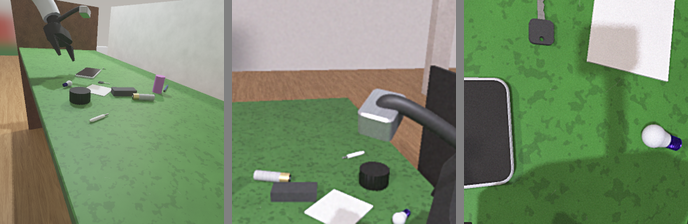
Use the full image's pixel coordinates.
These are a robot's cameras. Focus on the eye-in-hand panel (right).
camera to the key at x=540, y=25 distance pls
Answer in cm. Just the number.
22.1
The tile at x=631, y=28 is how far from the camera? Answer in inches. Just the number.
9.9
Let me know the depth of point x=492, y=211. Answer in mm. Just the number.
194
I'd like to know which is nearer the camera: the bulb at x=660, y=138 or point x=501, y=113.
point x=501, y=113
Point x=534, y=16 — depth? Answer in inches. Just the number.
8.8
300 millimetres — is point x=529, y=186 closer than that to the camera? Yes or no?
Yes.
